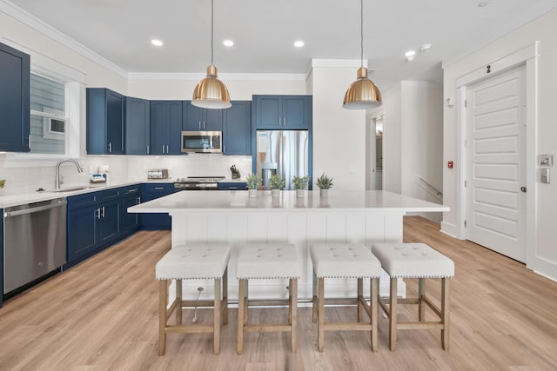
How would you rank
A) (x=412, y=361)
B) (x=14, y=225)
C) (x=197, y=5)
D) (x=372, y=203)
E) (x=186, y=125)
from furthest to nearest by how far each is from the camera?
(x=186, y=125)
(x=197, y=5)
(x=14, y=225)
(x=372, y=203)
(x=412, y=361)

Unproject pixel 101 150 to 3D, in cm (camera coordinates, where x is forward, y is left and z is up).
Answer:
(441, 270, 53)

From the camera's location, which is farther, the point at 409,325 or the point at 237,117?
the point at 237,117

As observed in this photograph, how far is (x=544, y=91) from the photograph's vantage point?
311cm

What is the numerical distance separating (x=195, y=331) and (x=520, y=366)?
193 centimetres

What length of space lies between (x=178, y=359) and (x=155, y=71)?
5111 mm

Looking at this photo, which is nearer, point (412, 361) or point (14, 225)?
point (412, 361)

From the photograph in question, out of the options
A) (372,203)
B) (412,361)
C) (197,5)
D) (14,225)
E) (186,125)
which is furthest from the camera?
(186,125)

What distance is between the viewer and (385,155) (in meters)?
6.94

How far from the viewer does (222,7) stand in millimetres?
3217

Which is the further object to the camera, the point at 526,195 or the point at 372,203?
the point at 526,195

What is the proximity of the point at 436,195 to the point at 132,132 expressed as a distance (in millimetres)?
6016

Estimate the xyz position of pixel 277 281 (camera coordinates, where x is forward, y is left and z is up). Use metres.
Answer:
(2.45, 0.01, -0.81)

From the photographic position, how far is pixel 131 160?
5586 mm

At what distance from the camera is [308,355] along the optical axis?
70.9 inches

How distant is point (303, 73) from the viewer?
5430 mm

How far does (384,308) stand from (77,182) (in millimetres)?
4470

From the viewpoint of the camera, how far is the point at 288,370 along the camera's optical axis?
65.5 inches

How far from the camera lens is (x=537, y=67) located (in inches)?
125

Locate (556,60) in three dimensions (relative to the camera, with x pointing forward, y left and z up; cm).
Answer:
(297, -285, 128)

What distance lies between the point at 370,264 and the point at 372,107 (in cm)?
160

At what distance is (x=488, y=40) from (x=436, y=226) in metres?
3.21

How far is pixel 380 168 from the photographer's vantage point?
782 cm
